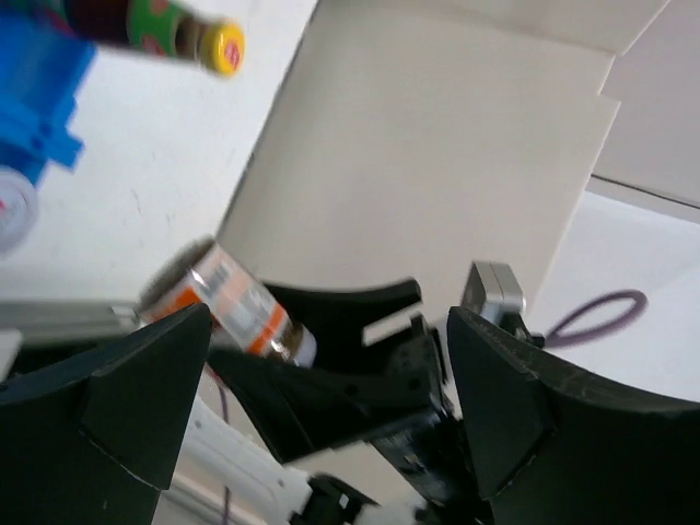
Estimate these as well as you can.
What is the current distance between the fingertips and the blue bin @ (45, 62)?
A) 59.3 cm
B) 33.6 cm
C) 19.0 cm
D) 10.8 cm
B) 33.6 cm
